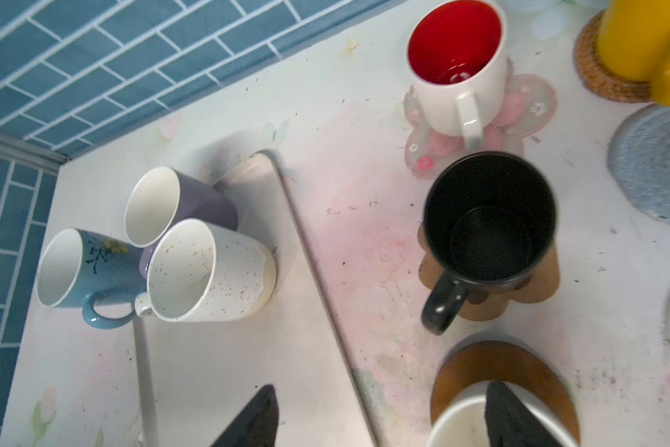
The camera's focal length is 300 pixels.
For the speckled white cup near [213, 275] versus the black mug near [489, 205] in the camera frame, the vertical direction is down.
To place the speckled white cup near [213, 275] at the black mug near [489, 205], the robot would have to move it horizontally to the right in the image.
